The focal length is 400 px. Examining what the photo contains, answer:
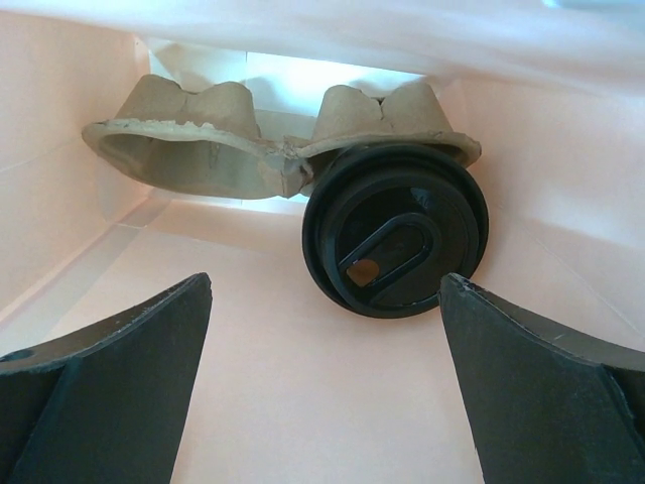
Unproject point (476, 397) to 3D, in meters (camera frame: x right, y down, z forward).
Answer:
(0.044, 0.045, 0.114)

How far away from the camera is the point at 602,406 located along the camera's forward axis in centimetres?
6.2

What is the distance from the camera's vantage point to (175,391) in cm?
11.6

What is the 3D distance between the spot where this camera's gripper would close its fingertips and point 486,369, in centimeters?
6.4

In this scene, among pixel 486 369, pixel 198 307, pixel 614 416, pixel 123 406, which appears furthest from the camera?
pixel 198 307

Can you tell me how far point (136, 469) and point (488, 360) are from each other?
93mm

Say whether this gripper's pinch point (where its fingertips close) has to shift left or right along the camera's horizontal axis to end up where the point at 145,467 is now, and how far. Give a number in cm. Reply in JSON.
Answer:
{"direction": "left", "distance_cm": 4.4}

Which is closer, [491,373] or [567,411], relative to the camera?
[567,411]

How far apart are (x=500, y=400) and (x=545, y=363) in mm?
25

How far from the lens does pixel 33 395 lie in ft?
0.200

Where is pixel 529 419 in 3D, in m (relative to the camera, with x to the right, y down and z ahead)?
(0.044, 0.038, 0.084)

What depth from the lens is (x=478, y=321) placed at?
11.3 cm

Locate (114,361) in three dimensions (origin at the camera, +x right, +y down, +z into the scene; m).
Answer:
(-0.046, 0.025, 0.084)

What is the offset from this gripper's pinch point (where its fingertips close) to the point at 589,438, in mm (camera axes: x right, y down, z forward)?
(45, 16, -84)

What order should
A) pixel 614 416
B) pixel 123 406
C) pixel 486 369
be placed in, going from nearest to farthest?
pixel 614 416, pixel 123 406, pixel 486 369

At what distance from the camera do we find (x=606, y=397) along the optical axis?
61 mm

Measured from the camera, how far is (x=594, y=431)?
0.209 feet

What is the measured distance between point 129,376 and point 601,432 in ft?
0.306

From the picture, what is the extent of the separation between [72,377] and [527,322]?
101 mm

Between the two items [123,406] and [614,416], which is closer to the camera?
[614,416]

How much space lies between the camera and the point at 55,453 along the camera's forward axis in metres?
0.067

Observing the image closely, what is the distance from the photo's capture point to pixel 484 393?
108mm

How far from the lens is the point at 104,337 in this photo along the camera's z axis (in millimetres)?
89

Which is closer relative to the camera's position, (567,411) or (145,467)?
(567,411)
